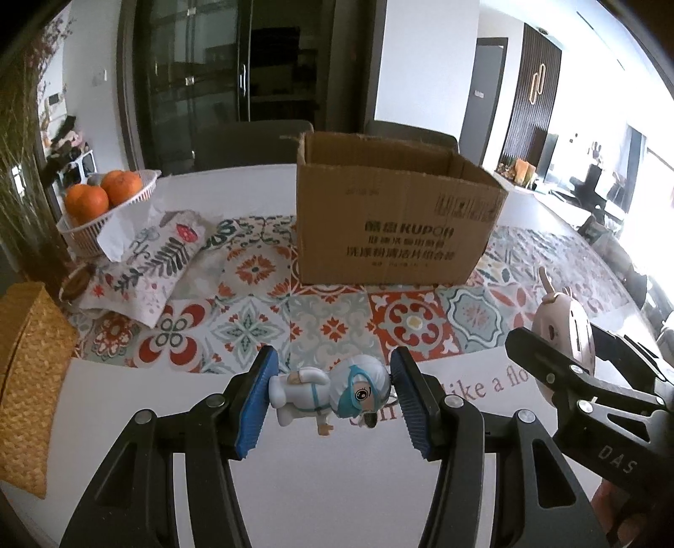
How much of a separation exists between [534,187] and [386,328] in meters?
2.99

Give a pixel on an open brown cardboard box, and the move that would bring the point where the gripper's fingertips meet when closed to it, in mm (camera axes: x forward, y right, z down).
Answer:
(396, 215), offset (117, 62, -106)

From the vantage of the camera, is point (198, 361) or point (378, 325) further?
point (378, 325)

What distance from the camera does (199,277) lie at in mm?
313

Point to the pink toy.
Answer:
(564, 333)

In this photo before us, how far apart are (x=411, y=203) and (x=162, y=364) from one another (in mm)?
303

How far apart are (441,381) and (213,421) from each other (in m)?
0.23

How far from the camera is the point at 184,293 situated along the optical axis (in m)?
0.29

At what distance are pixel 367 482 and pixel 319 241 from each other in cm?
23.1

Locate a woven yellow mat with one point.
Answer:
(29, 366)

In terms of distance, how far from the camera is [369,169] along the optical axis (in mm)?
211

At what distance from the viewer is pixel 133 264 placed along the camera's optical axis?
231 mm

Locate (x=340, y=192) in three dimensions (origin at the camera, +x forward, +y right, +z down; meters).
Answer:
(0.226, 0.006, -0.086)

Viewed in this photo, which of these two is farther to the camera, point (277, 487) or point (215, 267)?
point (215, 267)

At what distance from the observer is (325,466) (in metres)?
0.17

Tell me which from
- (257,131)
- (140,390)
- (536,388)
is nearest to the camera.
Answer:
(140,390)

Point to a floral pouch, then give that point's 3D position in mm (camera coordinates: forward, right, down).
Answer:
[147, 265], at (243, -215, -24)

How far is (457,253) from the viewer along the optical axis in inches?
11.40

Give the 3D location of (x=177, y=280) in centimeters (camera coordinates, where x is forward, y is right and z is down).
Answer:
(27.6, -19.2, -0.8)

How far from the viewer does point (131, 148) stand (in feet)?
3.56

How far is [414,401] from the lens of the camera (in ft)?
0.27
